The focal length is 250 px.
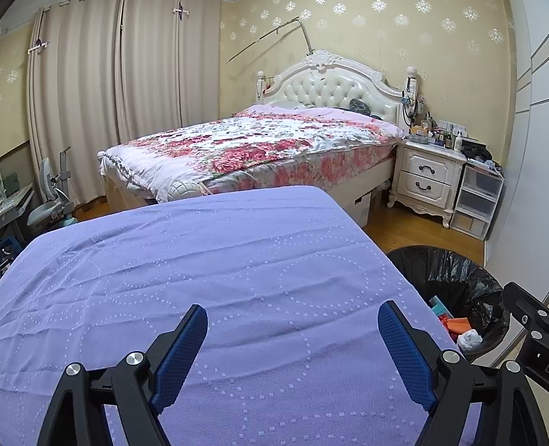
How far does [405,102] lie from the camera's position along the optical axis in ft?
5.573

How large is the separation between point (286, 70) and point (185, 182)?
2.492 m

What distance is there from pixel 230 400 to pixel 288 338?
7.8 cm

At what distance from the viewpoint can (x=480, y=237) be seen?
4.552 feet

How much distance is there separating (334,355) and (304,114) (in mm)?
2119

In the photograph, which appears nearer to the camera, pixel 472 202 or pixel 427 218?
pixel 472 202

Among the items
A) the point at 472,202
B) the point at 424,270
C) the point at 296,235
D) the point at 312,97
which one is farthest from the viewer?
the point at 312,97

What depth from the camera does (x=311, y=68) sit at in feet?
7.302

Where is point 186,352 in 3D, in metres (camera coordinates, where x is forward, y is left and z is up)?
(0.085, 0.037, -0.052)

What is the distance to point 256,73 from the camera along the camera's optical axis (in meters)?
2.806

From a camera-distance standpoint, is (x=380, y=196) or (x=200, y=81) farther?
(x=200, y=81)

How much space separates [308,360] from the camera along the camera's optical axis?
182 millimetres

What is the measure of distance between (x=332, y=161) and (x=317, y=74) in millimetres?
1699

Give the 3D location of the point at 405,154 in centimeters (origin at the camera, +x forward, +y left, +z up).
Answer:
(159.9, -96.1, 52.9)

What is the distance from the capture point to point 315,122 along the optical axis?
172.8 cm

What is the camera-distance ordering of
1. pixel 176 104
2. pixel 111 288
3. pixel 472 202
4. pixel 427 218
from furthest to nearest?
pixel 176 104, pixel 427 218, pixel 472 202, pixel 111 288

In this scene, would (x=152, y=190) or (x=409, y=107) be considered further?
(x=409, y=107)

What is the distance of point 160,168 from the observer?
702mm

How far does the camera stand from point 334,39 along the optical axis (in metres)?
1.956

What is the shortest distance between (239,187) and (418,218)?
1539mm

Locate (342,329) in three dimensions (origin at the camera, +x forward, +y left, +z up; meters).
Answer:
(0.208, -0.063, -0.099)

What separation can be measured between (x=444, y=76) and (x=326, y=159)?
63.10 inches

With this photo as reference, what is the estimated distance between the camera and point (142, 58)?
2.041 metres
